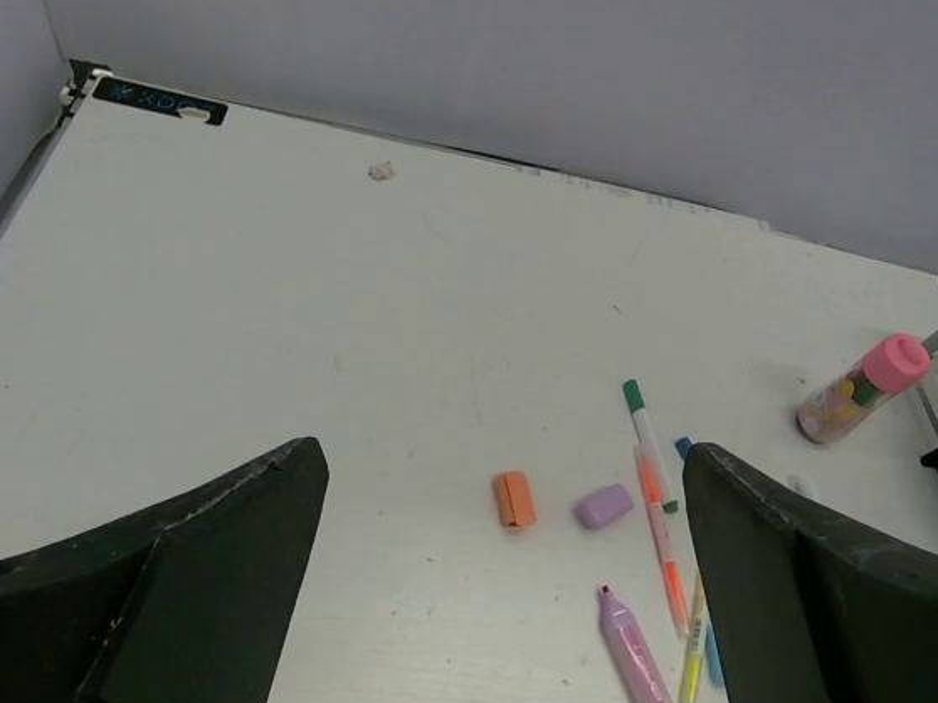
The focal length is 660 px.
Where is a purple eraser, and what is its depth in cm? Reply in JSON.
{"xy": [611, 502], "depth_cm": 50.6}
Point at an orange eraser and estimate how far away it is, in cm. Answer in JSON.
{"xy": [513, 491], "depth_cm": 48.9}
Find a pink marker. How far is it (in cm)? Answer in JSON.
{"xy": [622, 631], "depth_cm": 45.6}
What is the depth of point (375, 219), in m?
0.61
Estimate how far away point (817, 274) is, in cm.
77.4
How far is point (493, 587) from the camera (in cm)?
45.9
